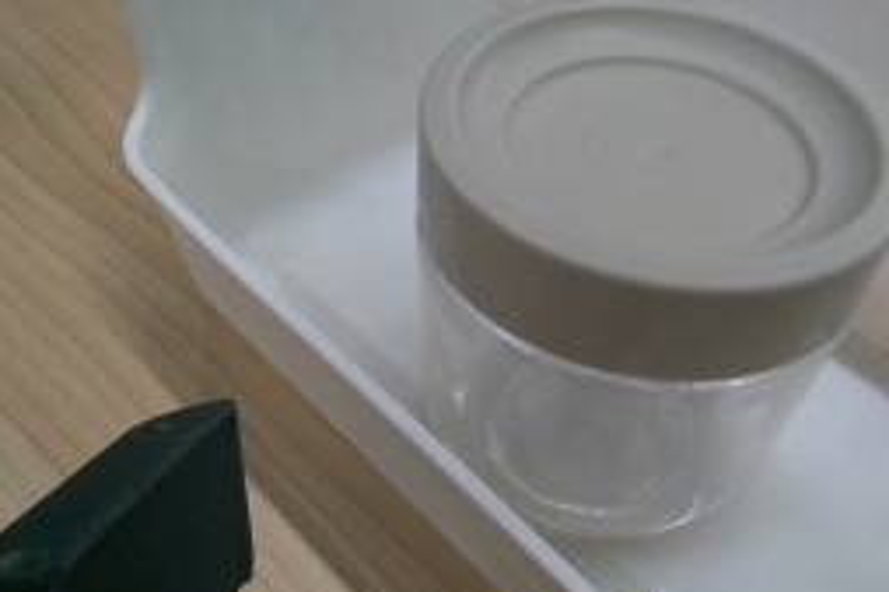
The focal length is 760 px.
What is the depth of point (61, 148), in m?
0.247
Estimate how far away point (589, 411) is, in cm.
12.6
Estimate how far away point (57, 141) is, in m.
0.250
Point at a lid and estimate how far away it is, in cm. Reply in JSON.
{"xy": [666, 159], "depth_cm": 12.0}
